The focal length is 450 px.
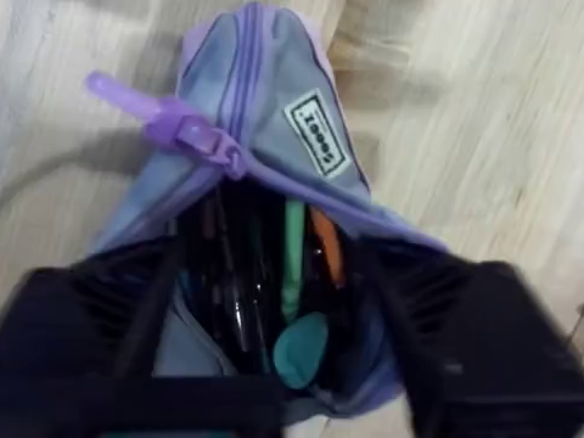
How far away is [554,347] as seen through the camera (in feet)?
0.382

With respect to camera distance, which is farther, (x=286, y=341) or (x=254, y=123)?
(x=286, y=341)

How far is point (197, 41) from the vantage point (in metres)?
0.219

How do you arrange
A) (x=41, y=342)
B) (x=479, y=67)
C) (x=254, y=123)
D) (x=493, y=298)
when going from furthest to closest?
(x=479, y=67) > (x=254, y=123) > (x=493, y=298) > (x=41, y=342)

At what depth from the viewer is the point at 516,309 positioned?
12.9 centimetres

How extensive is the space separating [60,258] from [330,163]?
0.158m

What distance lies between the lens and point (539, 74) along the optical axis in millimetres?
271

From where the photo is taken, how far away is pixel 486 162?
27.6 cm

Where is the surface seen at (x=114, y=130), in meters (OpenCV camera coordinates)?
(-0.096, -0.048, 0.234)

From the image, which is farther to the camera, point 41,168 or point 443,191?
point 443,191

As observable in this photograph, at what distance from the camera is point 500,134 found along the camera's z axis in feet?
0.898

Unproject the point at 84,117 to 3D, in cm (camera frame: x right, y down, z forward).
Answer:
(-11.0, -5.4, 23.0)

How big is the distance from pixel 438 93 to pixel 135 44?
0.171 meters

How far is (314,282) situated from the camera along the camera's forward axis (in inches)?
9.38

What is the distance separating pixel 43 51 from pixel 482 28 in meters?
0.240

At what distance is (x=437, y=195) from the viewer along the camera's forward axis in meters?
0.274

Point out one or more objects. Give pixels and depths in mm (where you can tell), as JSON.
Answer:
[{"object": "pens", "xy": [290, 263]}, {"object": "bag", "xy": [260, 84], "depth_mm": 178}]

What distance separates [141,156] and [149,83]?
3.9cm
